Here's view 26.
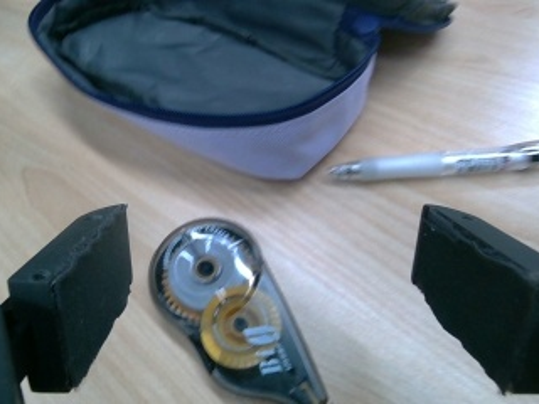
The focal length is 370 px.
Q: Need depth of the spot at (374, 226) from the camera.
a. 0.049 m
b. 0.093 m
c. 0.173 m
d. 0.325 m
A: c
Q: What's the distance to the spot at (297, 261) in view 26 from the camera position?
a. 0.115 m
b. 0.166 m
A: b
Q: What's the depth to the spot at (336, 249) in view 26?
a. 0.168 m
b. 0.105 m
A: a
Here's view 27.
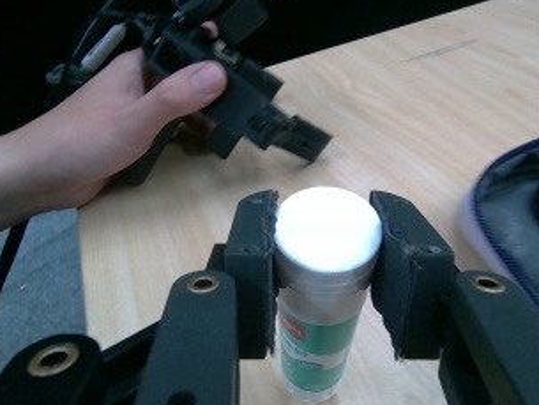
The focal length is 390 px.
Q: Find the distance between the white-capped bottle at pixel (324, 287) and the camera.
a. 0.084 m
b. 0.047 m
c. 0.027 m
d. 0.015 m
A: a
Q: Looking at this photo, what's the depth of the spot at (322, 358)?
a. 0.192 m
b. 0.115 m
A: b
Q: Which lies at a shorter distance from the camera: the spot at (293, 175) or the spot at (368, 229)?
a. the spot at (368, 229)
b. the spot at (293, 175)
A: a
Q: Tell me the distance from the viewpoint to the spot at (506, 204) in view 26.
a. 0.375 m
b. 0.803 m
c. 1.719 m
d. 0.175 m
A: d
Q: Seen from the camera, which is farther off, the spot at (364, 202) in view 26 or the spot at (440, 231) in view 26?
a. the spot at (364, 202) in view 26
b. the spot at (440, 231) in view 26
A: a
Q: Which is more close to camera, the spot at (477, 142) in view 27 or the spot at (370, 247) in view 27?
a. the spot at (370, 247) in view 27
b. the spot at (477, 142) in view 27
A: a
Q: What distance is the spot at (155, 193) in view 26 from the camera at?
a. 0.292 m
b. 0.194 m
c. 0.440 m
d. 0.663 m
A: b
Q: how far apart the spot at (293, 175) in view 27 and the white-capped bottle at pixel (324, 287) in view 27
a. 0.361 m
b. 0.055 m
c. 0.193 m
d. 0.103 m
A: c
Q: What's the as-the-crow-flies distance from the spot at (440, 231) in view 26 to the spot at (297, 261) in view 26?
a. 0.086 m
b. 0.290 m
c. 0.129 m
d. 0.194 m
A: a
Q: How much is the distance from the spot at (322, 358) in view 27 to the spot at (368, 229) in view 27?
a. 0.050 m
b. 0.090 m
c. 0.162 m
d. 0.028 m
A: a
